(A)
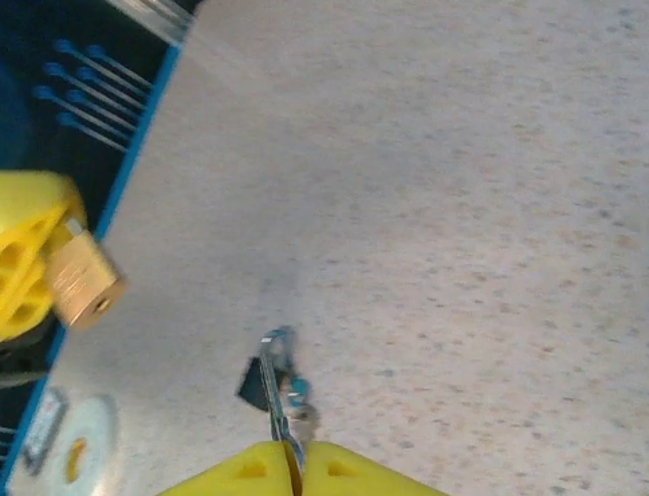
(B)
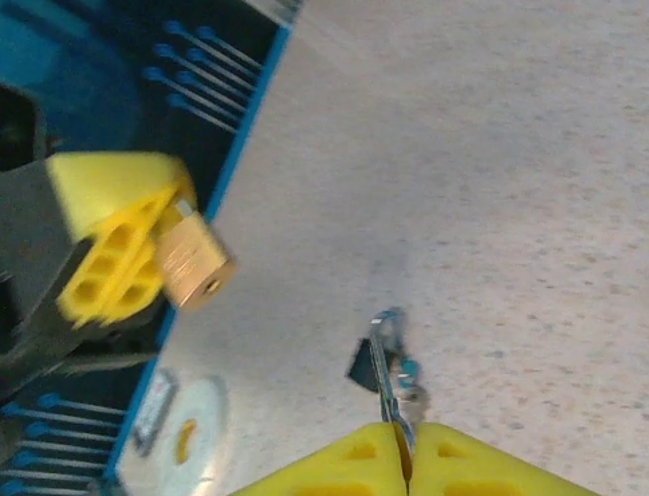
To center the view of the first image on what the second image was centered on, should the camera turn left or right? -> left
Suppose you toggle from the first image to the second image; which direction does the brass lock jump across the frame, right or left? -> right
